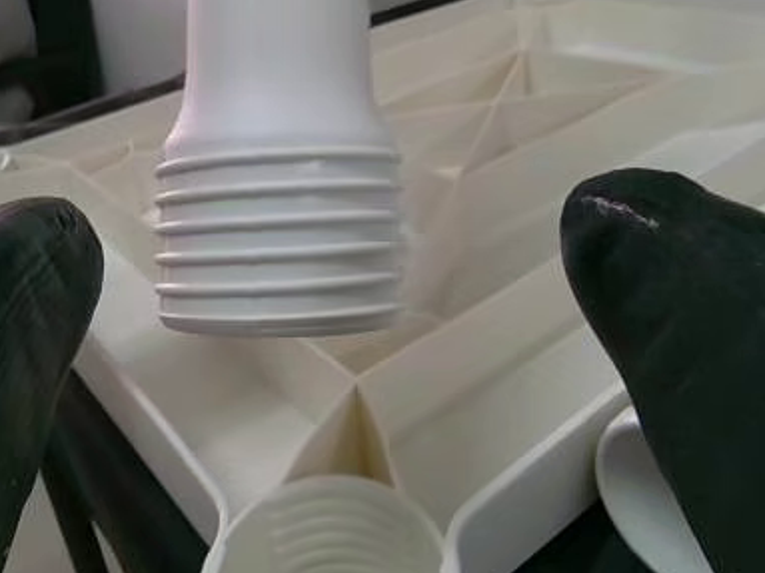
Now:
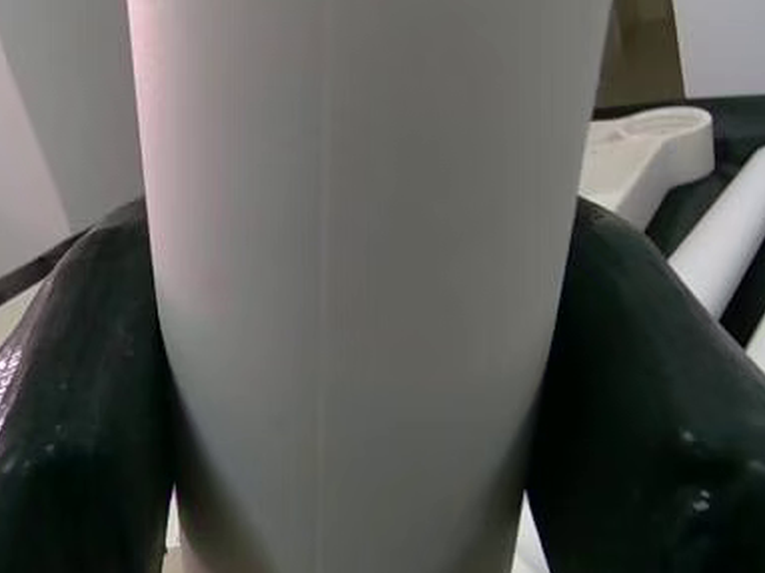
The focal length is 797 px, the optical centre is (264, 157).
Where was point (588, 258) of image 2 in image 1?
on the gripper
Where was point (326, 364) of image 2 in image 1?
out of view
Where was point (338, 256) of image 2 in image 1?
out of view
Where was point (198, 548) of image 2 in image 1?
on the gripper
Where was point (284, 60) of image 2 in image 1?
out of view
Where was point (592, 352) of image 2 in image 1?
on the gripper
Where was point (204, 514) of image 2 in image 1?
on the gripper
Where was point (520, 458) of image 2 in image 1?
on the gripper
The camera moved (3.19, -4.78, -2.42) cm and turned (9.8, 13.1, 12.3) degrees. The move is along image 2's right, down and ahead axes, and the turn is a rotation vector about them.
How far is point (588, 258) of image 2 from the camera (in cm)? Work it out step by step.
In image 1: it moves with the camera, so can't triangulate
Depth ≈ 6.8 cm
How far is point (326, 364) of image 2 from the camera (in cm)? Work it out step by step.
In image 1: out of view, so can't triangulate
Depth ≈ 5.8 cm
